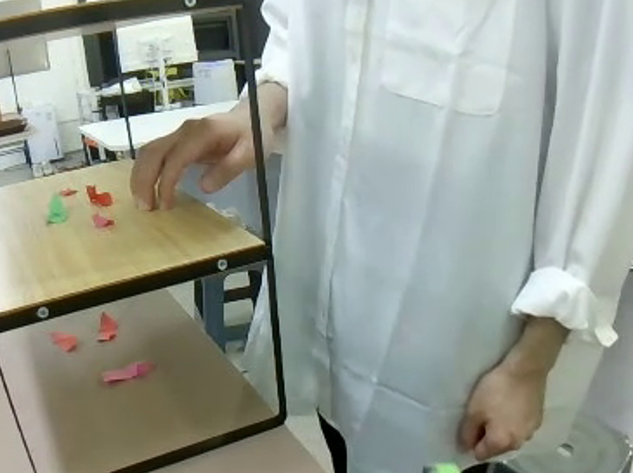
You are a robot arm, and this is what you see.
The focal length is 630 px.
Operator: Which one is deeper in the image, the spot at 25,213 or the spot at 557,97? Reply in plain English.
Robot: Between the spot at 557,97 and the spot at 25,213, the one lying at greater depth is the spot at 25,213.
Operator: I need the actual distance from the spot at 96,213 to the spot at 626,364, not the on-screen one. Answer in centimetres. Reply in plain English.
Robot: The spot at 96,213 and the spot at 626,364 sit about 198.0cm from each other.
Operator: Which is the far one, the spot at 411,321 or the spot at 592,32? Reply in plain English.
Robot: Between the spot at 411,321 and the spot at 592,32, the greater distance from the camera belongs to the spot at 411,321.
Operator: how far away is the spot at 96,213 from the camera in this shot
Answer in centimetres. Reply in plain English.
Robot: In camera coordinates, the spot at 96,213 has a depth of 55.0cm.
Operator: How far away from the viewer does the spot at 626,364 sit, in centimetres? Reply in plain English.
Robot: The range from the camera to the spot at 626,364 is 197.6cm.
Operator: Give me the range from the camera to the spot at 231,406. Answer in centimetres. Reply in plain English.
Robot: The spot at 231,406 is at a depth of 53.5cm.
